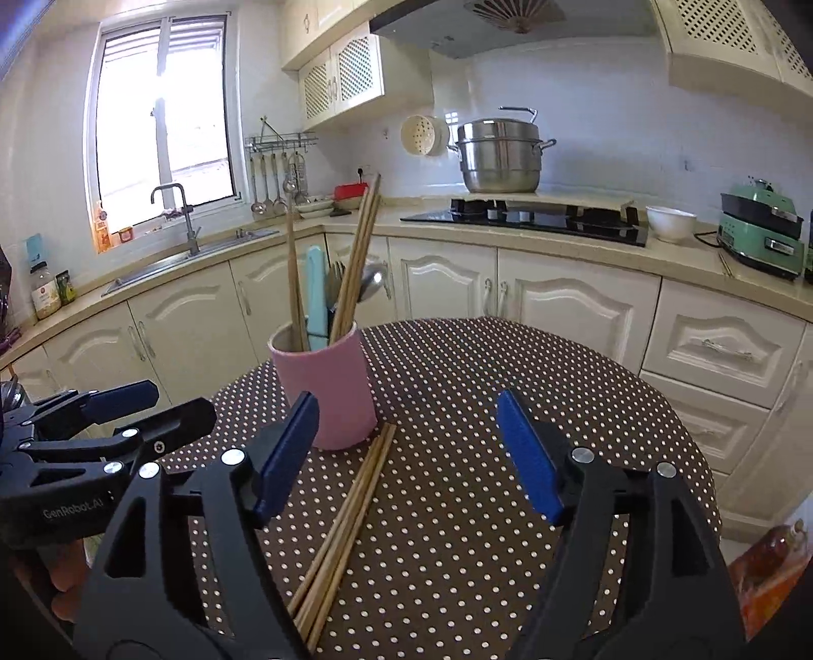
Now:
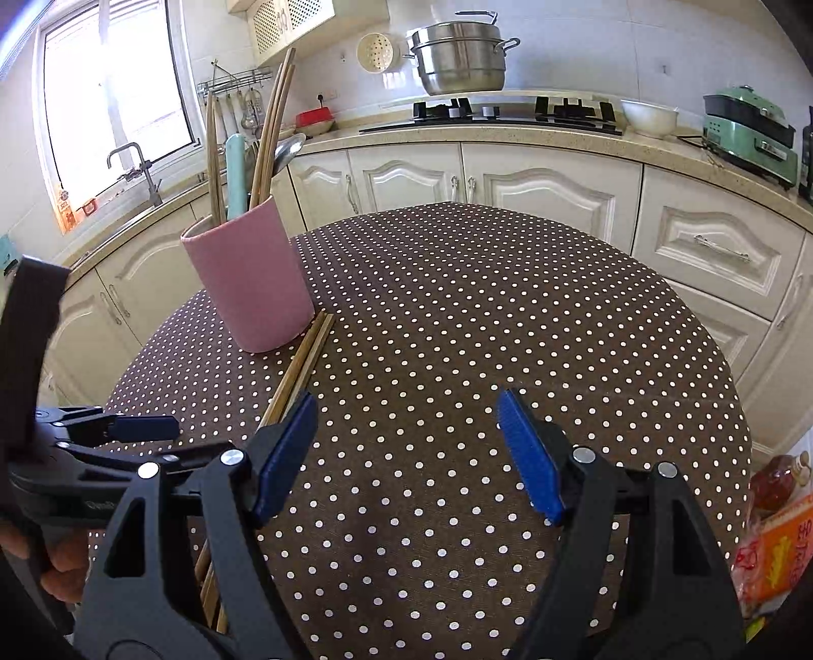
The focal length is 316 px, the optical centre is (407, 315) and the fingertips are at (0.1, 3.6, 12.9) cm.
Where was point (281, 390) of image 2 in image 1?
[357, 490]
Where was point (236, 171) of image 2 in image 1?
[319, 289]
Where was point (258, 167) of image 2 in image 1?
[343, 292]
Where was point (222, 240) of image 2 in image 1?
[313, 362]
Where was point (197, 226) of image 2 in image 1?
[280, 332]
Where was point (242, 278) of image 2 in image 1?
[328, 395]
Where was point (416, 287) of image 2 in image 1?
[460, 400]
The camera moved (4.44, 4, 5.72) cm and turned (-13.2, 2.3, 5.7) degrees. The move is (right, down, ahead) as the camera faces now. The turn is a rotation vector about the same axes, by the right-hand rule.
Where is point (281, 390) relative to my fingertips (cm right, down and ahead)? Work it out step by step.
Same point in image 1: (357, 490)
Lens distortion: noticeable, but triangulation still works here
Corrected for the turn = (357, 490) rotated by (13.2, -2.3, -5.7) degrees = (362, 409)
Disparity in x = 362 - 281 = 81 px
Pixels from centre = 362 - 407 = -45 px
Depth = (focal length * move right - pixels from centre * move ahead) / disparity = (316 * 4.44 - (-45) * 5.72) / 81 = (1403.04 - (-257.4)) / 81 = 1660.44 / 81 = 20.5 cm
Right of the camera ~ -8.9 cm
Down from the camera ~ 5.3 cm
From the fingertips = (right, down, depth) - fingertips = (-8.9, 5.3, 20.5) - (0.1, 3.6, 12.9) = (-9.0, 1.7, 7.6) cm
Between the fingers? no
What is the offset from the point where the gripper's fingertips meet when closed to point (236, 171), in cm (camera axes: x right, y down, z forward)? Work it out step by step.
Same point in image 1: (319, 289)
Lens distortion: too large to triangulate
Depth ~ 22.2 cm
Right of the camera ~ -14.8 cm
Down from the camera ~ -12.4 cm
From the fingertips = (right, down, depth) - fingertips = (-14.8, -12.4, 22.2) - (0.1, 3.6, 12.9) = (-14.9, -16.0, 9.3) cm
Between the fingers? no
